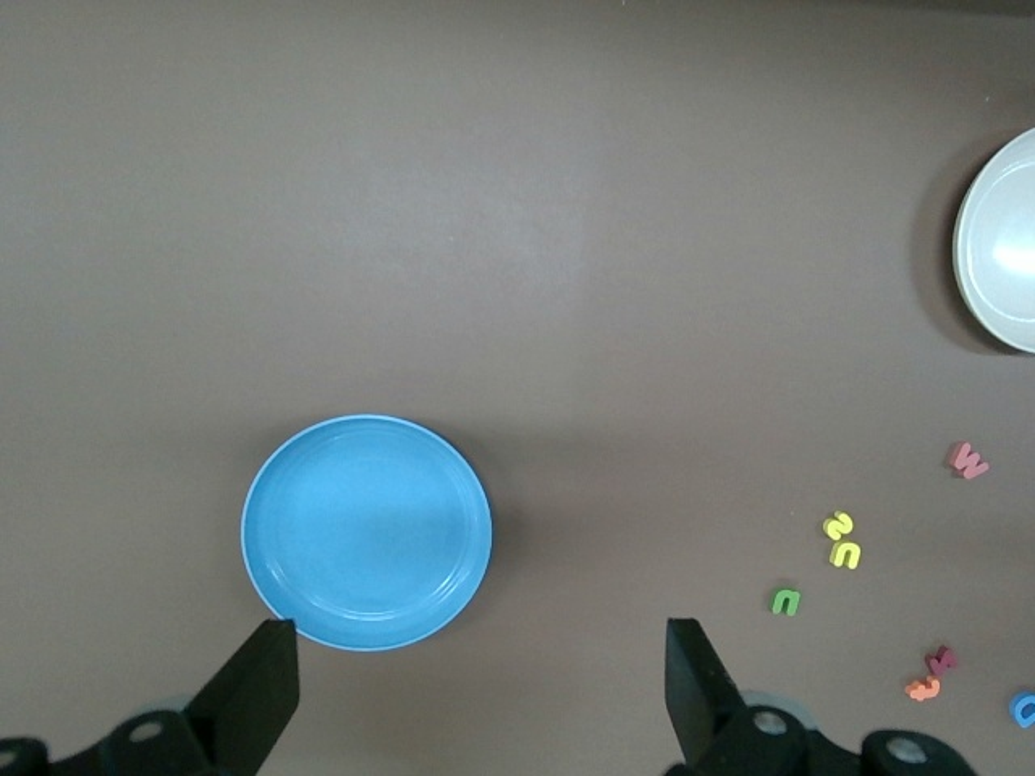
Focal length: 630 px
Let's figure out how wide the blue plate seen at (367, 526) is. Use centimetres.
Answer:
19.9 cm.
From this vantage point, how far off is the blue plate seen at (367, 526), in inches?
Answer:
20.6 in.
